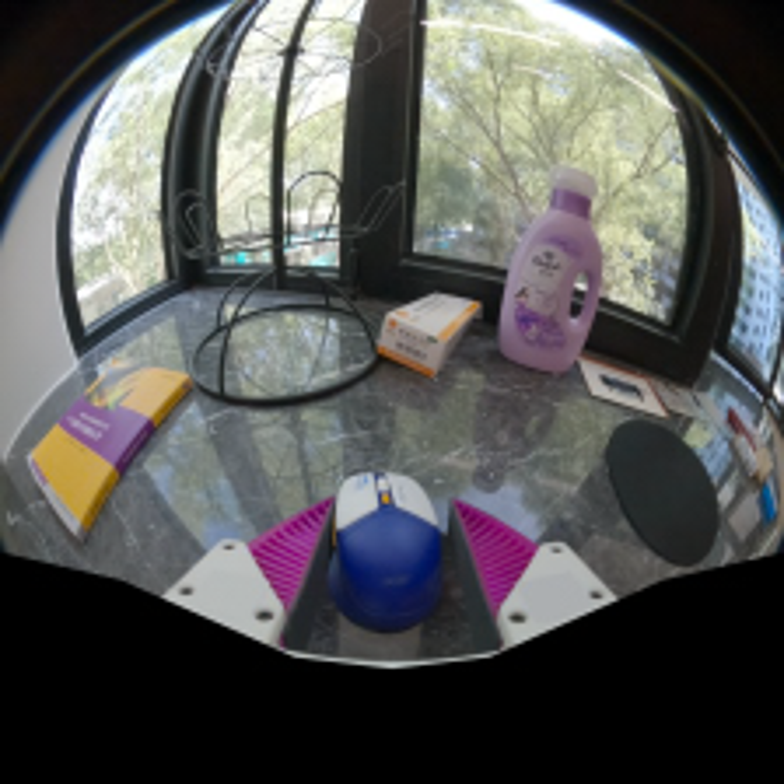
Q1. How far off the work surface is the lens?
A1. ~18.8cm.

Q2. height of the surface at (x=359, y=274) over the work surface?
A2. ~5.5cm.

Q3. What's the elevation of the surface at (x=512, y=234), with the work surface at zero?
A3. ~15.7cm.

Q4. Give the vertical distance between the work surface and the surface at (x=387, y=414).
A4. ~0.0cm.

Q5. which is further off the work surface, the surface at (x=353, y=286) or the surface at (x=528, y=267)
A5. The surface at (x=528, y=267).

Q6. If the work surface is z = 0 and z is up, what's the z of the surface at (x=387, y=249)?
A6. ~10.3cm.

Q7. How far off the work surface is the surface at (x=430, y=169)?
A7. ~24.9cm.

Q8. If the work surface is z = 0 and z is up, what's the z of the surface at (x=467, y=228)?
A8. ~15.1cm.

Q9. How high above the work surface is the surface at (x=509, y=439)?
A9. ~0.0cm.

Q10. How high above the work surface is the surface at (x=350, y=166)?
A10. ~24.3cm.

